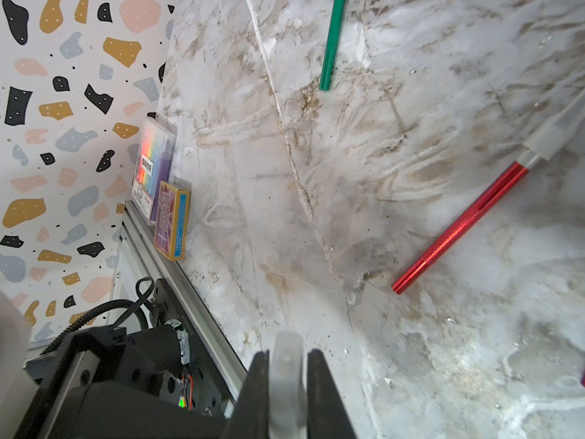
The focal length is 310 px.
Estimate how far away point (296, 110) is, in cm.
26.5
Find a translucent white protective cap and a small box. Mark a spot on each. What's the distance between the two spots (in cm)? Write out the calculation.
Translucent white protective cap: at (554, 133), depth: about 13.5 cm
Small box: at (173, 201), depth: about 39.9 cm
Difference across the image: about 27.1 cm
Depth difference = 39.9 - 13.5 = 26.4 cm
Straight-line distance = sqrt(difference across the image^2 + depth difference^2) = sqrt(27.1^2 + 26.4^2) = 37.8 cm
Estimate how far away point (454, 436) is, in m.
0.167
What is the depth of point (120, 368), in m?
0.152
